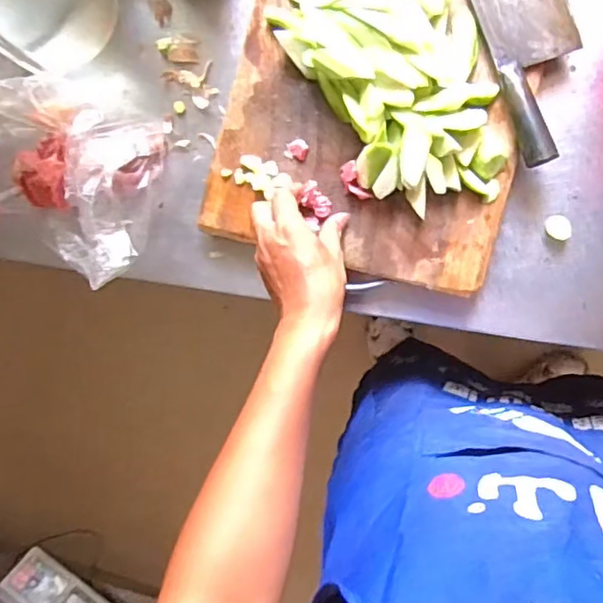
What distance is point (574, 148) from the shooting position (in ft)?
1.911

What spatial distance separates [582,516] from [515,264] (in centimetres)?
28.9

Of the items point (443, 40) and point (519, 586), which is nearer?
point (519, 586)

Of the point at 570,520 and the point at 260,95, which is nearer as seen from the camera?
the point at 570,520

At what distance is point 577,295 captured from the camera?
59.6 centimetres

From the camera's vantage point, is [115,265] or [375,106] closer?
[375,106]

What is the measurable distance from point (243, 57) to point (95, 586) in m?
1.260

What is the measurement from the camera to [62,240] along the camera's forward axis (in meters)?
0.706

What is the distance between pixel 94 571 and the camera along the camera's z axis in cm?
142.8

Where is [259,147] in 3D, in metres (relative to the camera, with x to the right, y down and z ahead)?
(-0.043, -0.168, 0.627)

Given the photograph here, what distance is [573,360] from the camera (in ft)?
4.161

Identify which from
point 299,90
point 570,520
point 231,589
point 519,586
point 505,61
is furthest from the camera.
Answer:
point 299,90

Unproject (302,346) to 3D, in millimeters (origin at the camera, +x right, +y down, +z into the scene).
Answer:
(3, 37, 509)

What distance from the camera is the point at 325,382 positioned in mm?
1366

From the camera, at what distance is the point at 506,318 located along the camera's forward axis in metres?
0.619

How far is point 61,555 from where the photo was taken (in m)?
1.417

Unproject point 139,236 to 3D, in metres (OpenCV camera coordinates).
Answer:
(-0.178, -0.076, 0.674)

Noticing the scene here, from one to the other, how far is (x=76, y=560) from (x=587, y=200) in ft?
4.434

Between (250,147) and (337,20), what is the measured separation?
15.7cm

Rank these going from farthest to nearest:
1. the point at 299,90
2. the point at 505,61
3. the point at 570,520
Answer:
the point at 299,90
the point at 505,61
the point at 570,520

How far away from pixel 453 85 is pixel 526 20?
0.101 metres

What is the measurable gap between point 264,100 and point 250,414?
0.335m

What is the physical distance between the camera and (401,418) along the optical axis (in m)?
0.604
